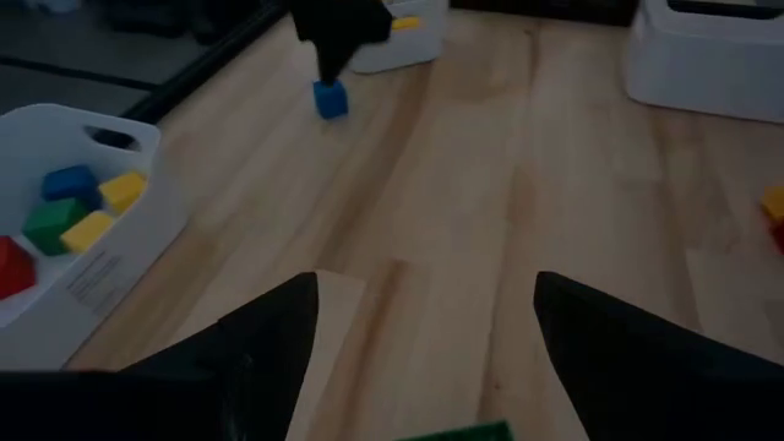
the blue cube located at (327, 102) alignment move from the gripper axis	left by 3.3 in / up by 1.3 in
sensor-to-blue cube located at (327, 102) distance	16.6 in
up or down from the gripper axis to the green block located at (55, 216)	down
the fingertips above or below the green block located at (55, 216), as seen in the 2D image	below
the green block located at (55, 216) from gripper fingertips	12.6 in
